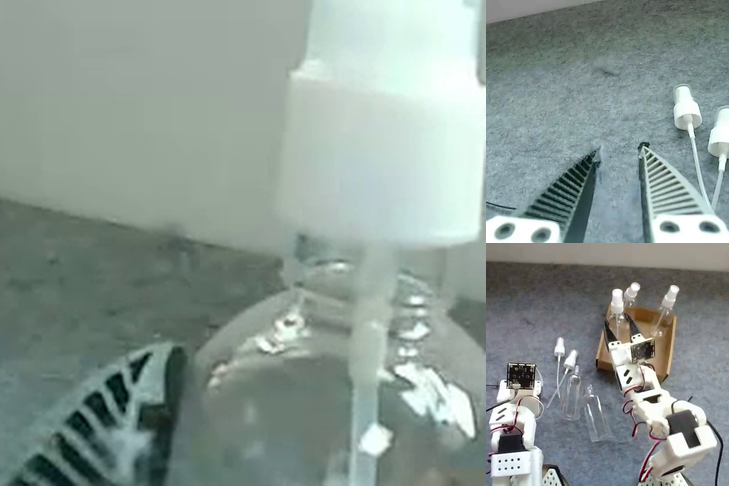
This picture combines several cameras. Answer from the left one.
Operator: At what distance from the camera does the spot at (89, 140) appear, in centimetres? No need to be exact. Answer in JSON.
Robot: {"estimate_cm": 44}
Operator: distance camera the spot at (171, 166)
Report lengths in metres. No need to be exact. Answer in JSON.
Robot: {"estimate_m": 0.43}
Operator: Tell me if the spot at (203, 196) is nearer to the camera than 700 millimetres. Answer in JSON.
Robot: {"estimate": true}
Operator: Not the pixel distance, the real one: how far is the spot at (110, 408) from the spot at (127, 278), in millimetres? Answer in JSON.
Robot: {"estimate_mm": 291}
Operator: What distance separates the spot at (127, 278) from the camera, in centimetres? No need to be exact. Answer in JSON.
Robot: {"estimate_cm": 40}
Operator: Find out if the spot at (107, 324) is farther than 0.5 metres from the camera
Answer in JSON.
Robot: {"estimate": false}
